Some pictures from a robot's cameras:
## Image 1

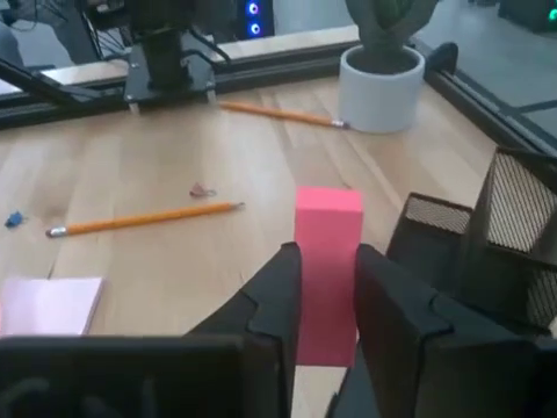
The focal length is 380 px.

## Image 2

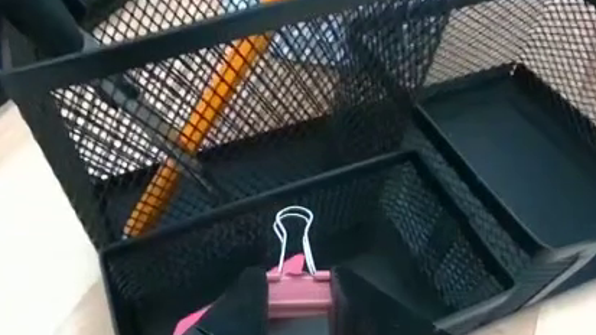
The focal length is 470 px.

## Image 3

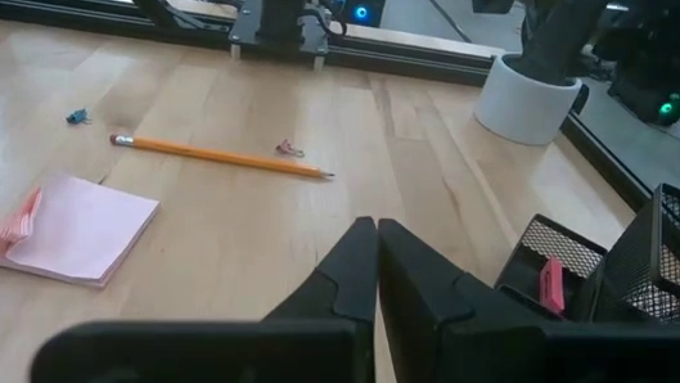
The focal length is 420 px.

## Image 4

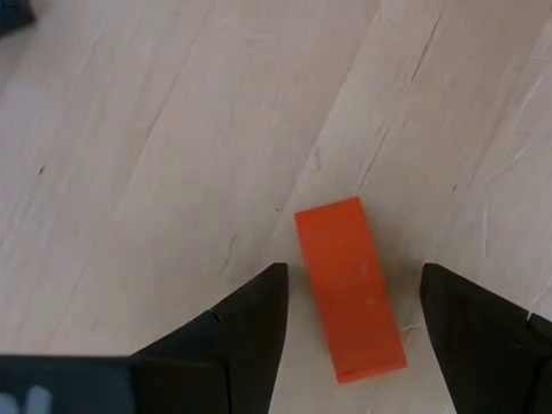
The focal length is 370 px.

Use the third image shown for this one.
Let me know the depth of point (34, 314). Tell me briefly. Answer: Around 0.225 meters.
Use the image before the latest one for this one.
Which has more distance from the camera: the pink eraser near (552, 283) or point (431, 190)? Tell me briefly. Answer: Farther: point (431, 190)
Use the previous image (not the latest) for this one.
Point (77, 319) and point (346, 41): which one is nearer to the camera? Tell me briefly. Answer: Point (77, 319), by the look of it.
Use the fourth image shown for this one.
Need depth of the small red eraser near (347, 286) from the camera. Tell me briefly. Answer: It's about 0.097 meters away.
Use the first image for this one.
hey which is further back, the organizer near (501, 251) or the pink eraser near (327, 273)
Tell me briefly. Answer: The organizer sits farther back.
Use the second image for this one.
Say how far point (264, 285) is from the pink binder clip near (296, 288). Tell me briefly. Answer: approx 0.015 meters
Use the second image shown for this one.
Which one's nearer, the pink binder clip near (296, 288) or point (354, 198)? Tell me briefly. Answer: I'd say the pink binder clip near (296, 288).
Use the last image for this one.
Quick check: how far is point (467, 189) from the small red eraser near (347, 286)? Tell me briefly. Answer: roughly 0.044 meters
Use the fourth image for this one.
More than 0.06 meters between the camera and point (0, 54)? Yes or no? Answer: yes
